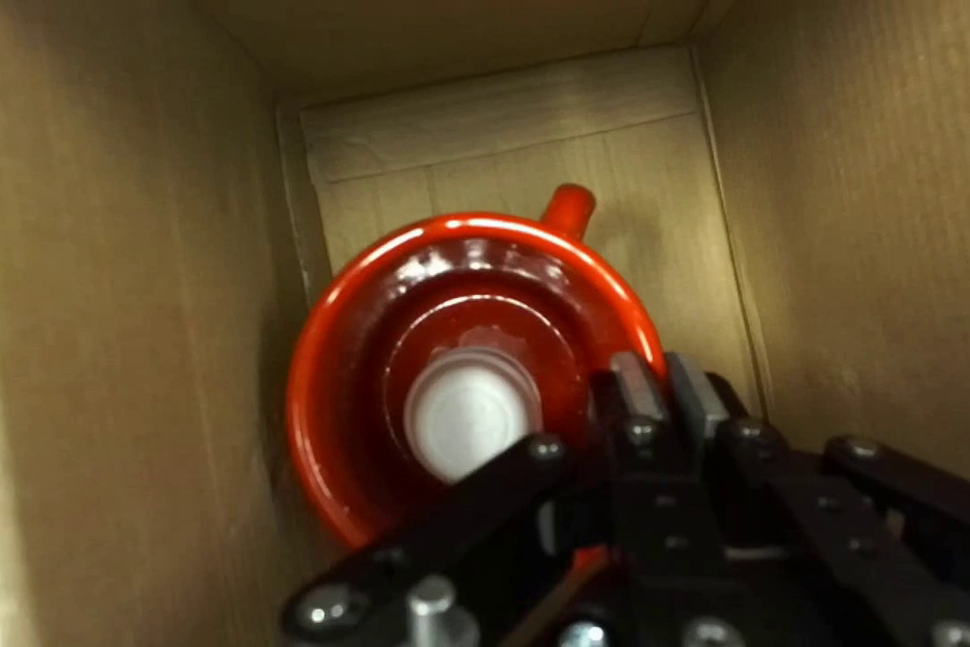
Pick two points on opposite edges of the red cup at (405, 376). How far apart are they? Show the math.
Actual span ≈ 8.6 cm
Opposite edges: (287, 428), (623, 282)
Span in pixels = √((623 - 287)² + (428 - 282)²) = 366 px
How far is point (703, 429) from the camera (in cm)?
13.7
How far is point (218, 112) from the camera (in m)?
0.176
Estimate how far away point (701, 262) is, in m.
0.248
